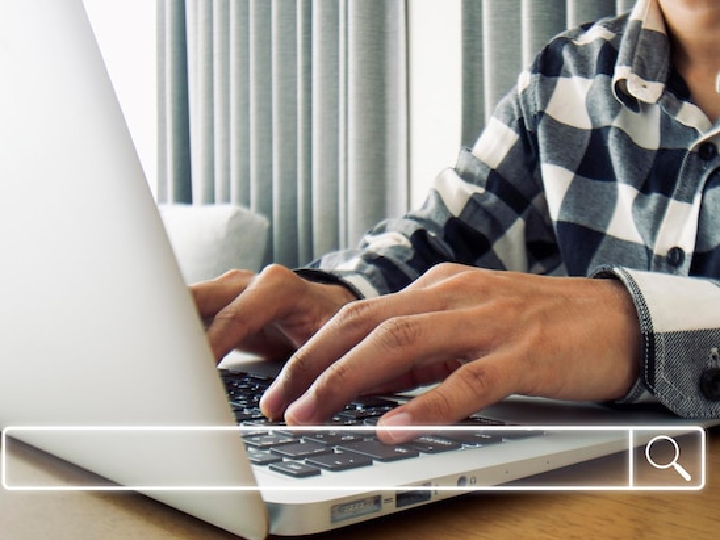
Query: Quick check: how far is the laptop keyboard at pixel (338, 440) from the shirt cuff at pixel (695, 343)?
[a] 0.067 metres
[b] 0.197 metres
[c] 0.115 metres
Result: b
